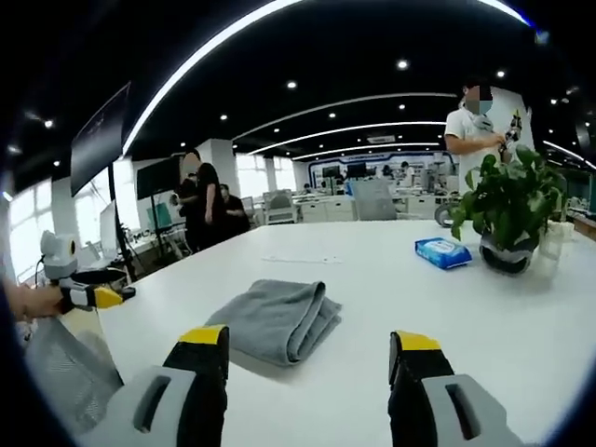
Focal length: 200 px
measured distance pixel [244, 375] to pixel [470, 255] (m): 0.568
pixel [345, 211] farther than pixel [470, 255] by (m): 2.336
pixel [434, 295] z distance from camera (m): 0.315
line length pixel [434, 295] to pixel [146, 250] (m): 2.279
